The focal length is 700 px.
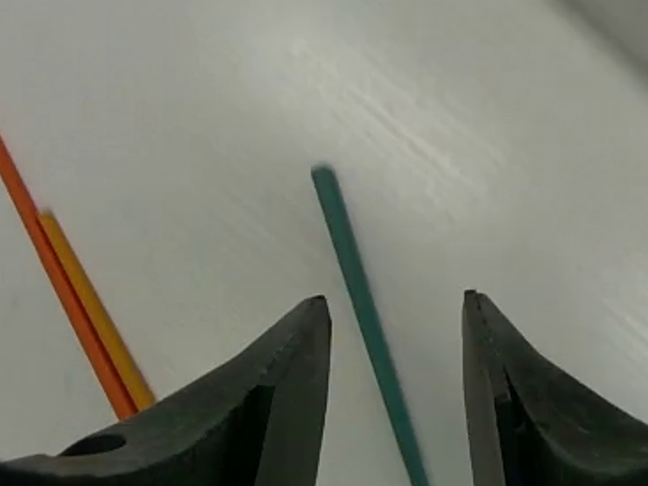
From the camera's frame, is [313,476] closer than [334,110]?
Yes

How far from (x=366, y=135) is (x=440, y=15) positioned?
5.3cm

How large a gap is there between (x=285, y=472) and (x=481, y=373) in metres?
0.034

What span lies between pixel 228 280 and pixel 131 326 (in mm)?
42

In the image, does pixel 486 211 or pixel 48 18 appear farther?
pixel 48 18

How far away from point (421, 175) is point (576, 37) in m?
0.075

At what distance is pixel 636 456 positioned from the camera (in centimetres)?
6.3

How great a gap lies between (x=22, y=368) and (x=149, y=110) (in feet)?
0.361

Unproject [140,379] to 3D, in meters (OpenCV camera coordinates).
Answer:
(-0.067, 0.050, 0.272)

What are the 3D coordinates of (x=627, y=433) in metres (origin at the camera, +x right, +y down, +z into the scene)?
(0.033, 0.021, 0.073)

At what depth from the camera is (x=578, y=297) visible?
0.763ft

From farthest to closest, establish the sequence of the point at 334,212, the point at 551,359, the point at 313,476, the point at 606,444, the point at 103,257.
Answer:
1. the point at 103,257
2. the point at 334,212
3. the point at 551,359
4. the point at 313,476
5. the point at 606,444

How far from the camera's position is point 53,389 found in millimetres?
281

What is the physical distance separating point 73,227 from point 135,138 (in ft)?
0.137

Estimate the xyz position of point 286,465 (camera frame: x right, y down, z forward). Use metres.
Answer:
(-0.005, 0.032, 0.102)

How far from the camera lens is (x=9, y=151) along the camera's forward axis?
295 millimetres

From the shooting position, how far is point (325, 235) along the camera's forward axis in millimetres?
258

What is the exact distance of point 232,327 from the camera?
265mm

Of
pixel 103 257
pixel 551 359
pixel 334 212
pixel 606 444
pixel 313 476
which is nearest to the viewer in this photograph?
pixel 606 444

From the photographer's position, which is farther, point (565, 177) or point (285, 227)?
point (285, 227)

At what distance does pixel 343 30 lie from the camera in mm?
263

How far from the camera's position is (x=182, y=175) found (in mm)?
275

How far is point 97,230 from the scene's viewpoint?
28.2 centimetres
